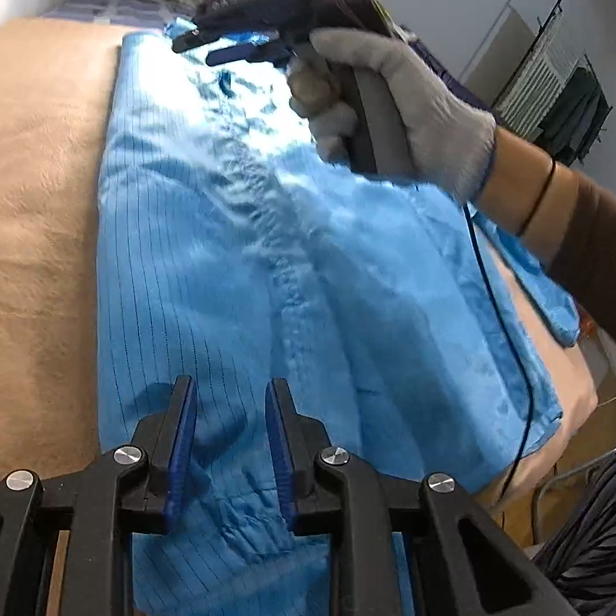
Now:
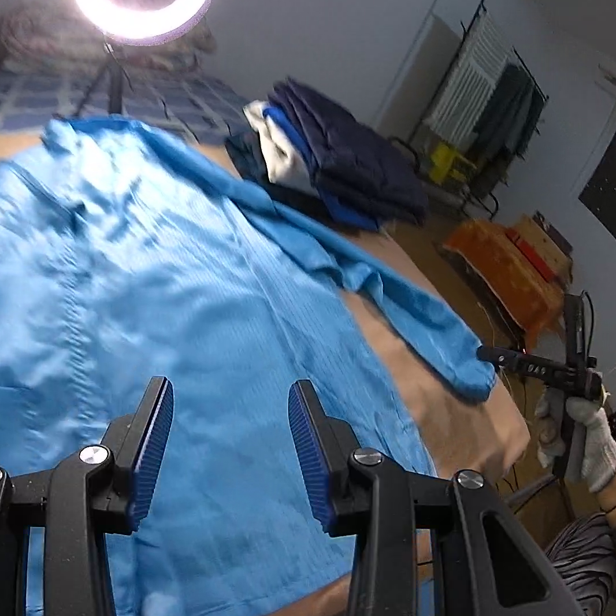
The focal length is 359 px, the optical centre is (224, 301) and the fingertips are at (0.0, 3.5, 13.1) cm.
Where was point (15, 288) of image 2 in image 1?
[176, 117]
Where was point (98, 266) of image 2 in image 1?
[256, 128]
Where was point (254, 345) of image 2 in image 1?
[410, 231]
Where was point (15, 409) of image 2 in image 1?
[193, 213]
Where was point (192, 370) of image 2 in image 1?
[369, 232]
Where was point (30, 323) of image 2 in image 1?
[198, 148]
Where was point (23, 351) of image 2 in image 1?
[198, 161]
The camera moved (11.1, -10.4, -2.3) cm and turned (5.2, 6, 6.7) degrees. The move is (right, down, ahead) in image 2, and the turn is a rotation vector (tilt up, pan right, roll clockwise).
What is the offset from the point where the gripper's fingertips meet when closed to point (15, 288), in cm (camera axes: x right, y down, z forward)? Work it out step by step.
In image 1: (176, 117)
Lens distortion: too large to triangulate
Estimated depth ≈ 29.7 cm
Right of the camera ≈ -19.8 cm
Down from the camera ≈ -1.2 cm
From the fingertips = (right, down, depth) - fingertips = (-19.8, -1.2, 29.7) - (0.0, 3.5, 13.1) = (-19.8, -4.7, 16.6) cm
Would closing now pinch that exact spot? no
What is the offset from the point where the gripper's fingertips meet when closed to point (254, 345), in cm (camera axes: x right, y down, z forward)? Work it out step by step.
In image 1: (410, 231)
Lens distortion: too large to triangulate
Estimated depth ≈ 35.6 cm
Right of the camera = (x - centre x) × depth / focal length = (254 - 224) × 35.6 / 359 = 3.0 cm
Down from the camera = (y - centre y) × depth / focal length = (345 - 301) × 35.6 / 359 = 4.4 cm
From the fingertips = (right, down, depth) - fingertips = (3.0, 4.4, 35.6) - (0.0, 3.5, 13.1) = (3.0, 0.9, 22.5) cm
Would closing now pinch that exact spot? no
